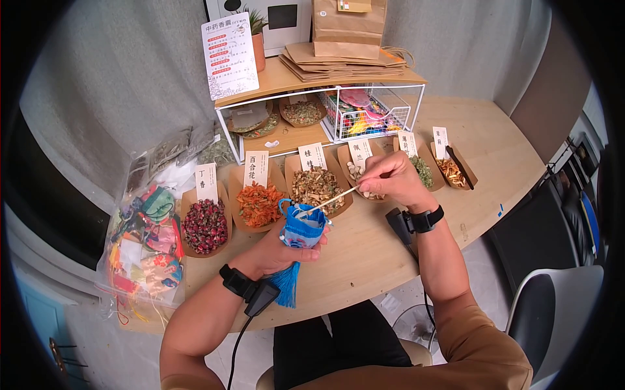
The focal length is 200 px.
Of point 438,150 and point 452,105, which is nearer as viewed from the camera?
point 438,150

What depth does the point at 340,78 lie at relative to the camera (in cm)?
35.6

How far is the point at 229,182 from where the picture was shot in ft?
1.358

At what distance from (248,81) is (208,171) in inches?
8.59

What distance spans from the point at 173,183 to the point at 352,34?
55.5cm

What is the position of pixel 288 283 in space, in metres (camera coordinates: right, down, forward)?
(-0.038, 0.160, 0.331)

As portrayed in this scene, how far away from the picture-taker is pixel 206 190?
0.411 meters

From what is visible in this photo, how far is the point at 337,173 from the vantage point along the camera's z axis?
1.452 feet

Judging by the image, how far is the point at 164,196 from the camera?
0.399 meters

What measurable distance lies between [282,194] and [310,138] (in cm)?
17.5

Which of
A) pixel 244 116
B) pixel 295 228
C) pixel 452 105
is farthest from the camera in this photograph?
pixel 452 105

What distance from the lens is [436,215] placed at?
0.288 meters

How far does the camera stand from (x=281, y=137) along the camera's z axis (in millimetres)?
494

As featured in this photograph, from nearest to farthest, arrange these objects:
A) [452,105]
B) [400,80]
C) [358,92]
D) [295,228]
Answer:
[295,228]
[400,80]
[358,92]
[452,105]

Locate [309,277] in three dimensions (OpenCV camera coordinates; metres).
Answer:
(0.001, 0.153, 0.343)

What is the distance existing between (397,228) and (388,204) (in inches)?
3.64

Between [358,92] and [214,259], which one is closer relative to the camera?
[214,259]

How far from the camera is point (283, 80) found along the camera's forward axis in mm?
367

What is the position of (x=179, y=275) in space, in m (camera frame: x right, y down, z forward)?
(-0.264, 0.166, 0.316)

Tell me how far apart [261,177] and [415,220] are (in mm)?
329

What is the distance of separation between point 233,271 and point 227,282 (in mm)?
21

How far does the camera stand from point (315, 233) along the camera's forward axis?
28.3cm

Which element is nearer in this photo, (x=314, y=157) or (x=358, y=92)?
(x=314, y=157)
